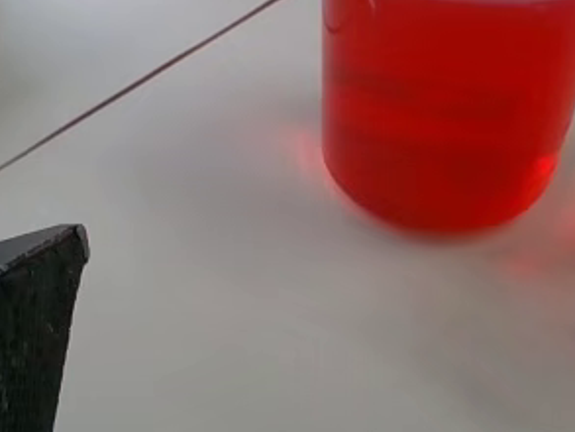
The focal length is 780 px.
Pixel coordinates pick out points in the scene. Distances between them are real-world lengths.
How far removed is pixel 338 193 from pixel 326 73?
0.149 ft

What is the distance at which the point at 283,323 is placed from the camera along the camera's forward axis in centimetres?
22.9

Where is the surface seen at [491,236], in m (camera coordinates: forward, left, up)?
(0.253, -0.066, -0.007)

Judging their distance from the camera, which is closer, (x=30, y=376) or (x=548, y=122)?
(x=30, y=376)

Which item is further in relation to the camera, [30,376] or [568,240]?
[568,240]

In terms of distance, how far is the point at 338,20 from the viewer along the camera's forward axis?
0.724 feet

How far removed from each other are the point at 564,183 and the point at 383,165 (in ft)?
0.234

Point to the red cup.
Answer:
[468,38]

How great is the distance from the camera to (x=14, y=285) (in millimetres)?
78

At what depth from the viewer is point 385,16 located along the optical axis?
8.14 inches

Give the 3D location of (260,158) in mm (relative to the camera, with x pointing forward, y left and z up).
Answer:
(279, 10, 21)

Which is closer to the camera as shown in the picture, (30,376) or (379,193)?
(30,376)

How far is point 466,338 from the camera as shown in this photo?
0.737ft

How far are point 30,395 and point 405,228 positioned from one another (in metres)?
0.188

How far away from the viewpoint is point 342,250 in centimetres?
24.9

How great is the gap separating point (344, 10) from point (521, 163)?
2.85 inches

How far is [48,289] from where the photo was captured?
8.7cm

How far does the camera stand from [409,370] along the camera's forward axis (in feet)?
0.711
